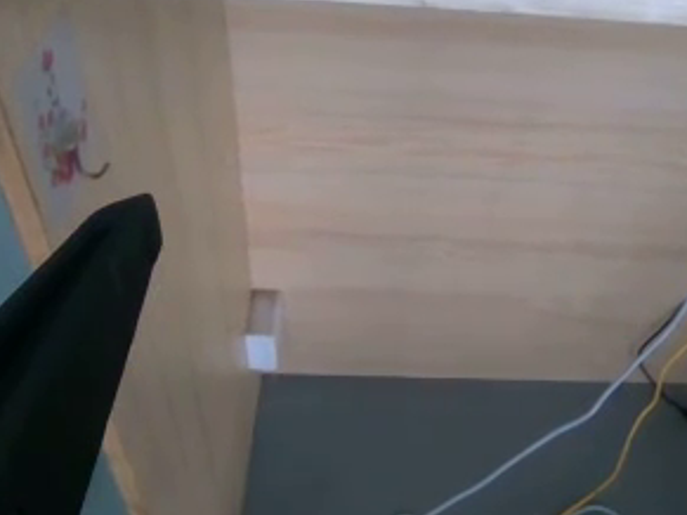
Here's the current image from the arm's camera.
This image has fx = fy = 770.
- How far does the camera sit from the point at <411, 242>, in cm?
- ~103.8 centimetres
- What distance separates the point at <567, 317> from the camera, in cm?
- ~114.5 centimetres
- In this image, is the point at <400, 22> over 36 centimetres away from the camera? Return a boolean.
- true
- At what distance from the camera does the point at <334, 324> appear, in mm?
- ~1165 millimetres
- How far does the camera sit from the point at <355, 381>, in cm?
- ~125.0 centimetres
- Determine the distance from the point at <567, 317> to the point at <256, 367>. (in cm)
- ~45.3 centimetres
